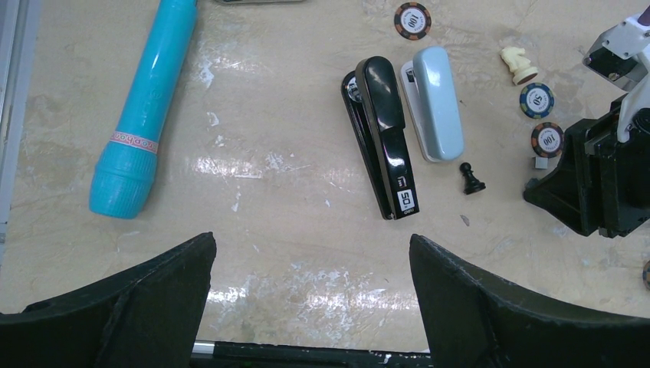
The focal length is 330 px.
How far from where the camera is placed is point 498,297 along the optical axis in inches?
3.11

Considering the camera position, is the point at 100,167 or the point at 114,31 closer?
the point at 100,167

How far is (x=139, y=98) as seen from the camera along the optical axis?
277 millimetres

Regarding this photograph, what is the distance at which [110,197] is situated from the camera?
10.41 inches

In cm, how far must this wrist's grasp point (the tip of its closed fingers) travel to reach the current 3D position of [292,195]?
18.0

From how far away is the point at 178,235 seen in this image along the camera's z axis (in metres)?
0.311

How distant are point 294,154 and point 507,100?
238mm

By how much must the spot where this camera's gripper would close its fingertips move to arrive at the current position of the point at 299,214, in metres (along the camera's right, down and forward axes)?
(-0.023, 0.003, 0.177)

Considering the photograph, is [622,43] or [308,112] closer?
[622,43]

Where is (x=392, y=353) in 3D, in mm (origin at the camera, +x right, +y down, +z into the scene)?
(63, 169, 332)

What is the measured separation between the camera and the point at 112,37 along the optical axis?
1.010 ft

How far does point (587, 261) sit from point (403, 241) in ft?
0.706

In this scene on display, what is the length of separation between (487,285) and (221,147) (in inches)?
11.07

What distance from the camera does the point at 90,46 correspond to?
0.305 metres

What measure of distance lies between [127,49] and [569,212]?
440mm

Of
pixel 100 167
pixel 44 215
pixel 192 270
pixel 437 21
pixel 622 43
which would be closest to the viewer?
pixel 192 270

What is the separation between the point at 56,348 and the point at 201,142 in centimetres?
27.6

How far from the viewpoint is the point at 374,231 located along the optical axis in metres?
0.334

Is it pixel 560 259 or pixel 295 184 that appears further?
pixel 560 259

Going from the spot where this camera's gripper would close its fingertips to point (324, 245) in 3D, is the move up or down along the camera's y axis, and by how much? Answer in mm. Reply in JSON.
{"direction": "down", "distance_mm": 34}

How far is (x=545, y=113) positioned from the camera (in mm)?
358

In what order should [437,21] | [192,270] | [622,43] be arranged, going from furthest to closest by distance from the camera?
[437,21]
[622,43]
[192,270]

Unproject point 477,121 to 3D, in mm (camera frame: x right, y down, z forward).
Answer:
(158, -70, 351)

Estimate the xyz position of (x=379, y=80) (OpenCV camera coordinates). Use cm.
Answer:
(4.0, -8.6, 26.8)

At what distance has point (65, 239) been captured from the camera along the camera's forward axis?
299mm

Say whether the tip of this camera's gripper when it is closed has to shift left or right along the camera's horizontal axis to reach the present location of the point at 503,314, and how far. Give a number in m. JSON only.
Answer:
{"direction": "right", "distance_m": 0.046}

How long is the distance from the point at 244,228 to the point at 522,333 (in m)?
0.282
